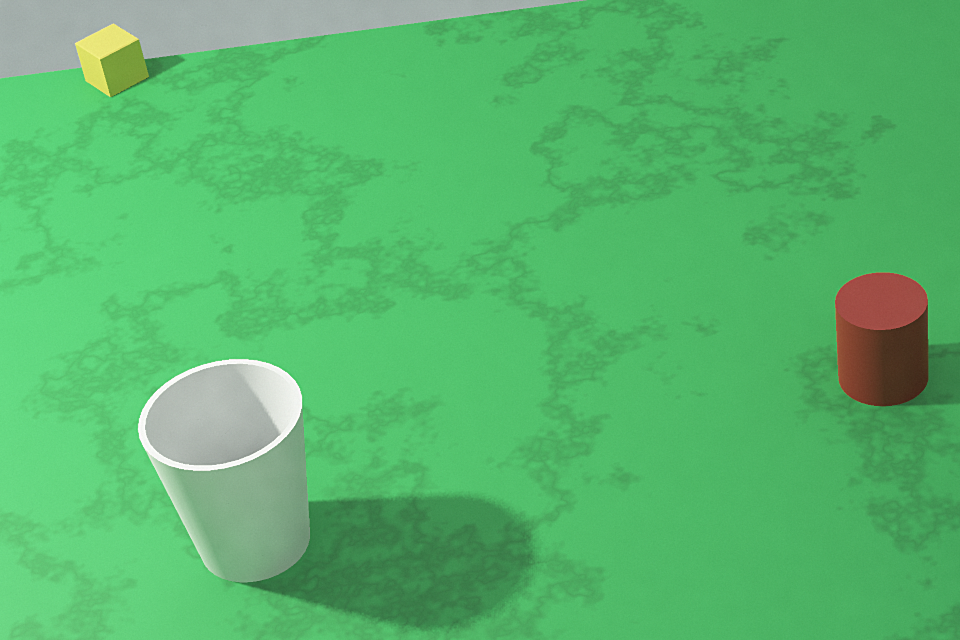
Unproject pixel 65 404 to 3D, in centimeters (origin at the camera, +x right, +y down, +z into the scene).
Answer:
(-20.9, 4.3, 113.6)

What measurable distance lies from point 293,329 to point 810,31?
0.368 m

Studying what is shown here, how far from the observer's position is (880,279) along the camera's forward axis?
1.053 metres

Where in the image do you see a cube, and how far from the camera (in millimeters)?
[112, 60], 1345 millimeters

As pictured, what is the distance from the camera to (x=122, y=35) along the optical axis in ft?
4.447

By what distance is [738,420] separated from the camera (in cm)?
106.0

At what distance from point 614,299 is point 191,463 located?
9.52 inches

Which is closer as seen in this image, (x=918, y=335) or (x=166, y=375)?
(x=918, y=335)

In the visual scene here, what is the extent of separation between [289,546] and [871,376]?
0.279 metres

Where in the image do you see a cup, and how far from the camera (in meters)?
[248, 494], 0.977 meters

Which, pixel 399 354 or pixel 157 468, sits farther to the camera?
pixel 399 354

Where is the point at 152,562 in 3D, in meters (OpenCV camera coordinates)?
(-0.151, 0.112, 1.039)

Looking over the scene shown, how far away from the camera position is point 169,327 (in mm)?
1174

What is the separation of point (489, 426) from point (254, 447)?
0.382 feet

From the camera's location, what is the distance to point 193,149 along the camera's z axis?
130.0cm

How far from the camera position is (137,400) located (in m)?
1.131

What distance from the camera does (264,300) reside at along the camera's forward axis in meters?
1.181

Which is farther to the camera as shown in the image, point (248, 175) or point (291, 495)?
point (248, 175)

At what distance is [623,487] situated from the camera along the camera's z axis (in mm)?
1035
